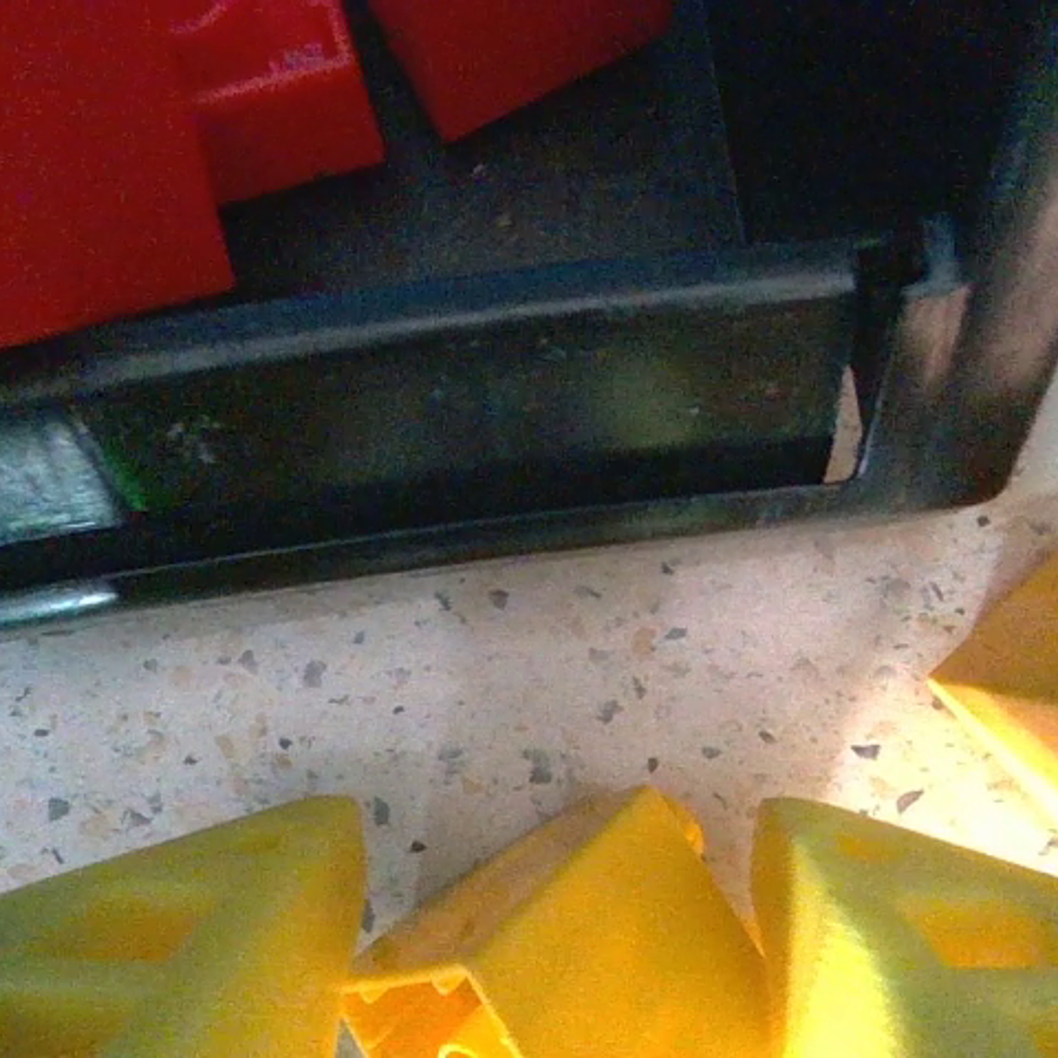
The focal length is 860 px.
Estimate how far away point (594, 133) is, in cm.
10.7
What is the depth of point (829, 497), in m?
0.074
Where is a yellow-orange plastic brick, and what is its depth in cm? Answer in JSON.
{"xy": [596, 942], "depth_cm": 7.8}
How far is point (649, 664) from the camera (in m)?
0.104
